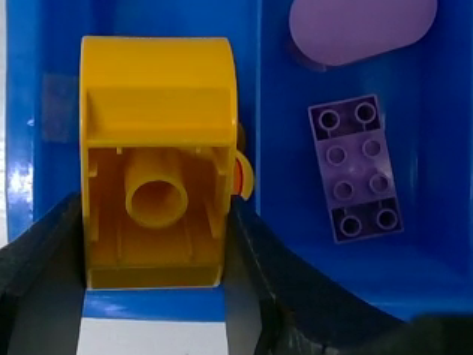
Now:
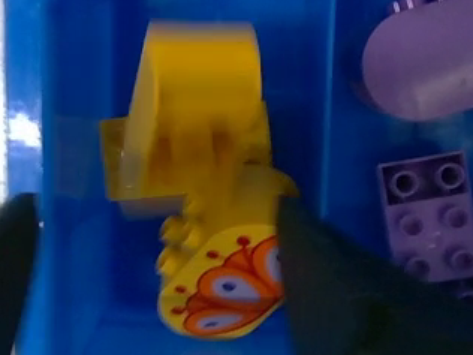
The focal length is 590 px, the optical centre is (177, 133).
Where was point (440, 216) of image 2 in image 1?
[359, 146]
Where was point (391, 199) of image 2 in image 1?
[319, 135]
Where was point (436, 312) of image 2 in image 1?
on the gripper
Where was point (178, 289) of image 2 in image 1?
moved
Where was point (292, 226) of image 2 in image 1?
on the gripper
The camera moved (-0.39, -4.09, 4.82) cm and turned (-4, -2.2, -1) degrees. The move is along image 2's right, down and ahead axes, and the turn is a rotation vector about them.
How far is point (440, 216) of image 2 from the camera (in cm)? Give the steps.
In image 1: (359, 146)
Lens distortion: small
Corrected for the turn = (359, 146) rotated by (4, 2.2, 1) degrees = (384, 108)
Parallax in y = 108 - 216 = -108 px
Pixels from centre = 108 - 133 = -25 px
Depth = (focal length * move down - pixels from centre * move ahead) / parallax = (590 * (-4.09) - (-25) * 4.82) / (-108) = (-2413.1 - (-120.5)) / (-108) = -2292.6 / (-108) = 21.2 cm
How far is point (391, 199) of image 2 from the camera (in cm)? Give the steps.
In image 1: (319, 135)
Lens distortion: small
Corrected for the turn = (319, 135) rotated by (4, 2.2, 1) degrees = (344, 96)
Parallax in y = 96 - 199 = -103 px
Pixels from centre = 96 - 133 = -37 px
Depth = (focal length * move down - pixels from centre * move ahead) / parallax = (590 * (-4.09) - (-37) * 4.82) / (-103) = (-2413.1 - (-178.34)) / (-103) = -2234.76 / (-103) = 21.7 cm
